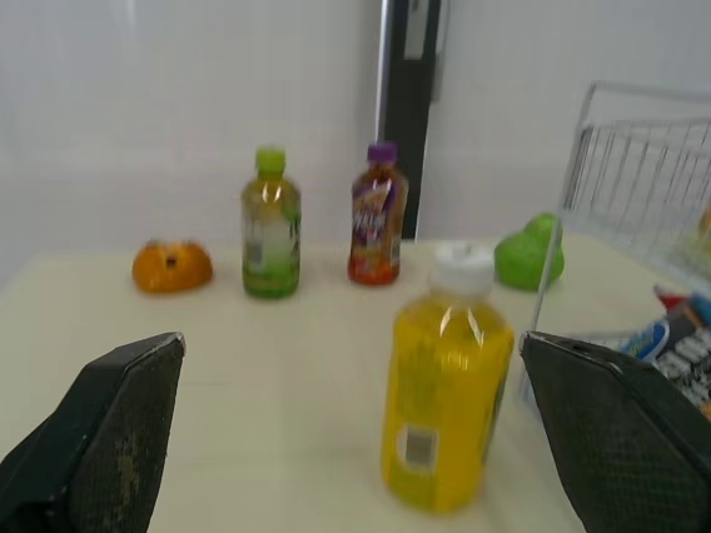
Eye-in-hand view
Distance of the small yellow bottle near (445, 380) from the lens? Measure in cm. Its depth is about 23.7 centimetres.
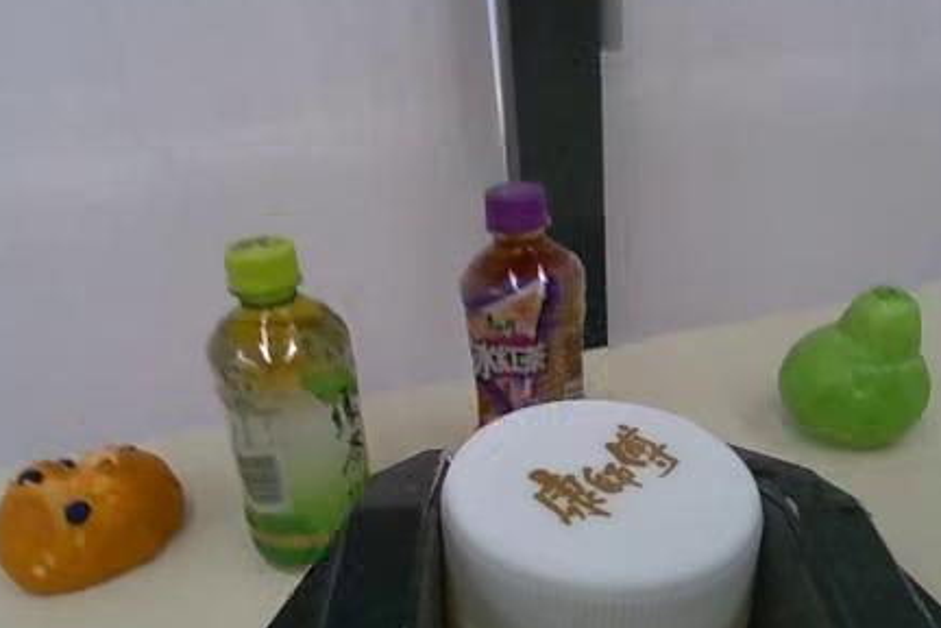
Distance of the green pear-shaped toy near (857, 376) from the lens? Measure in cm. Its depth is about 43.9 centimetres.
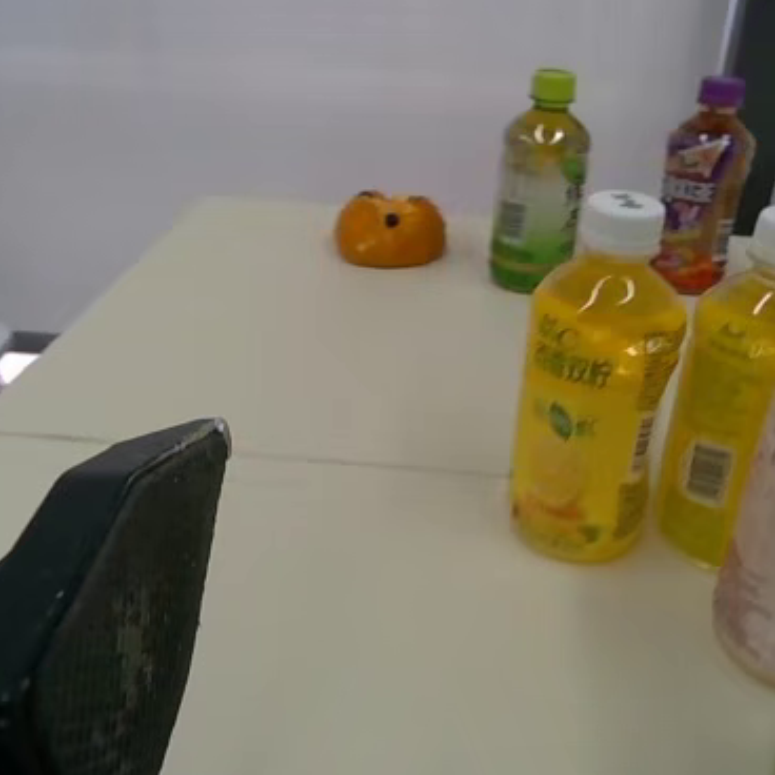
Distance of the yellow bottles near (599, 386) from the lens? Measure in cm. Its depth is about 31.2 centimetres.
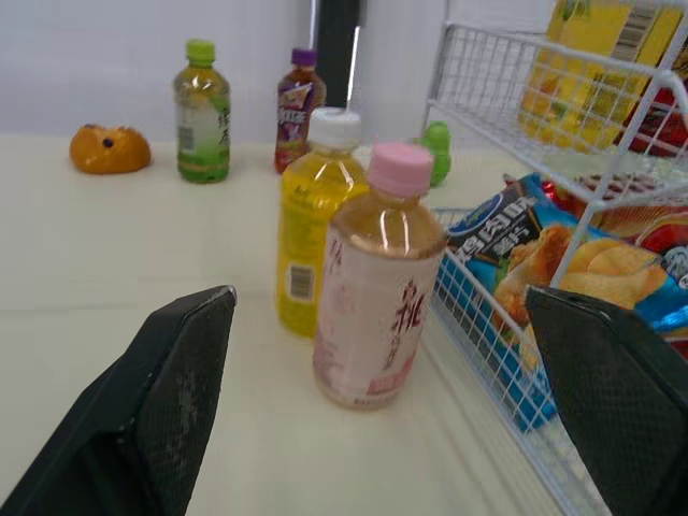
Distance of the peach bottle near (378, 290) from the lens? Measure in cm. Its depth is about 20.8 centimetres.
